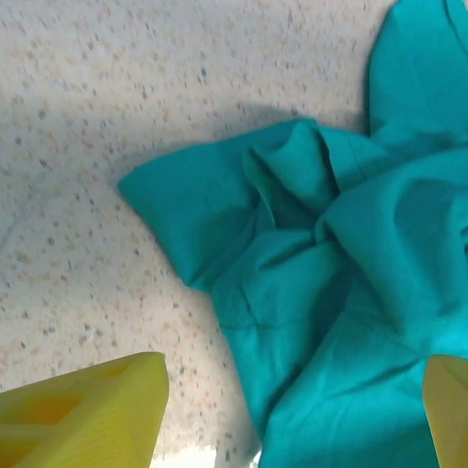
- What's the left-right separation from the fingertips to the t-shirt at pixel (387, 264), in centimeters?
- It's 4 centimeters to the right.
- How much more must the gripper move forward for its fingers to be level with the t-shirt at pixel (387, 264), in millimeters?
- Approximately 77 millimeters.
